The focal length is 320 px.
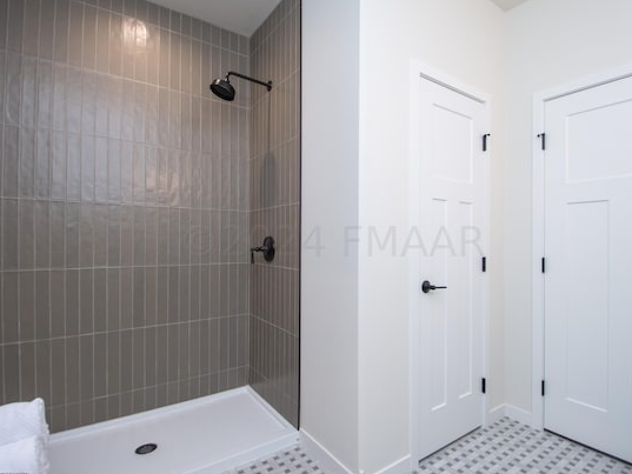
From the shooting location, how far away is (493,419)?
81.9 inches

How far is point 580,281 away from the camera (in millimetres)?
1830

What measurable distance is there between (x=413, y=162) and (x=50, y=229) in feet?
7.01

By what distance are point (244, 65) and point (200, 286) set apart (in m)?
1.79

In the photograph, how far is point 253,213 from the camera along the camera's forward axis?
8.57ft

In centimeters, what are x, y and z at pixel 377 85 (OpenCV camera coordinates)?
(30, -74, 157)

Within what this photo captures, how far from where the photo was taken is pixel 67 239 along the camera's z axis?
205 cm

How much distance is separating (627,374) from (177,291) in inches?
110

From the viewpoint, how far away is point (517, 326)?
83.1 inches

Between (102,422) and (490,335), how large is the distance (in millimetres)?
2555

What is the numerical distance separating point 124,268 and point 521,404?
2783 mm

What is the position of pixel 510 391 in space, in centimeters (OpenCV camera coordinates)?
(134, 106, 214)

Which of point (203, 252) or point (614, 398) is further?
point (203, 252)

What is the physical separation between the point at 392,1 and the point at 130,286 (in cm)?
229

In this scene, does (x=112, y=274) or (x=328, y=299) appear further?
(x=112, y=274)

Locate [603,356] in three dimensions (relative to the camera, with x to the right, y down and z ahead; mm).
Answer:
(1630, 679, 1736)

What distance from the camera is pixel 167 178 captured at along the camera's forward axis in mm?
2339

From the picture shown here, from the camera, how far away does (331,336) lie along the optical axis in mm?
1697

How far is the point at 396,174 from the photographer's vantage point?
164 centimetres

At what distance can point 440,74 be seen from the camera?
181 cm

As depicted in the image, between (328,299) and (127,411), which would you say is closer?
(328,299)
